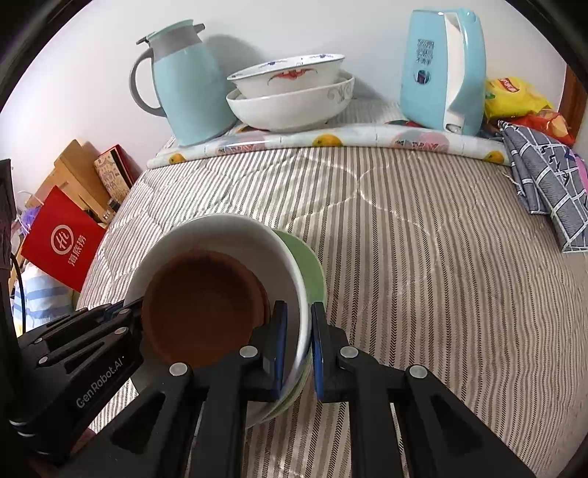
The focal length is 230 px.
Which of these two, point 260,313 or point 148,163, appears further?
point 148,163

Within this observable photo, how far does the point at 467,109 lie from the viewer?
187 millimetres

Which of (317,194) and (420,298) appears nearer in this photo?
(420,298)

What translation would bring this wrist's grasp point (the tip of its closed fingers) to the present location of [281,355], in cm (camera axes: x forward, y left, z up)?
(-5.0, 0.8, -0.3)

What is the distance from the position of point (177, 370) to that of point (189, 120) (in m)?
0.389

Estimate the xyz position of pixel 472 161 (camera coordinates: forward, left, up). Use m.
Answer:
(0.228, -0.243, 0.123)

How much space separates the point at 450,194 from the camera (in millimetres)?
207

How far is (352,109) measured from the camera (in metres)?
0.333

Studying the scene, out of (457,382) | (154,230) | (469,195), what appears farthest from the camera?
(154,230)

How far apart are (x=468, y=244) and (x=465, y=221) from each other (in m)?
0.030

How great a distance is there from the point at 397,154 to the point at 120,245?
0.409 m

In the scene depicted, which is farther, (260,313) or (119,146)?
(119,146)

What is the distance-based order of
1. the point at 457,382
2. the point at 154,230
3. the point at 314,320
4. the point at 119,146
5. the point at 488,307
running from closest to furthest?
the point at 314,320 → the point at 457,382 → the point at 488,307 → the point at 154,230 → the point at 119,146

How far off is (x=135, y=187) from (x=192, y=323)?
36.5 centimetres

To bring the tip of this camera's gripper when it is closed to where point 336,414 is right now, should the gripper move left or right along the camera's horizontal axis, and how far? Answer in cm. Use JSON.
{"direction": "right", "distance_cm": 2.5}

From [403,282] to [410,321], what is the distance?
0.033 m

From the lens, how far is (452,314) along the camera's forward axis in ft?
0.482

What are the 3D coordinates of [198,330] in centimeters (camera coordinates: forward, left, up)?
(11.7, 5.9, -4.7)

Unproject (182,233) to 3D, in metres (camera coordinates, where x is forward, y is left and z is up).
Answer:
(0.133, 0.076, 0.011)

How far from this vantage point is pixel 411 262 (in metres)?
0.177

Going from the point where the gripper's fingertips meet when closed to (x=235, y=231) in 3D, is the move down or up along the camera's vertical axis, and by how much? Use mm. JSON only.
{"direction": "up", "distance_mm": 48}

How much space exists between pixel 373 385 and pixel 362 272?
0.418 ft

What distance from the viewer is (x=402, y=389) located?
0.201ft

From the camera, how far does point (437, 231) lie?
18.8 cm

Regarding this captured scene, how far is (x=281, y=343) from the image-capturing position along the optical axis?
0.084m

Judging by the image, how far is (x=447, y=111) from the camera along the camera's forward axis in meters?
0.216

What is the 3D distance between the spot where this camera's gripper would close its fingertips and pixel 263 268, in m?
0.034
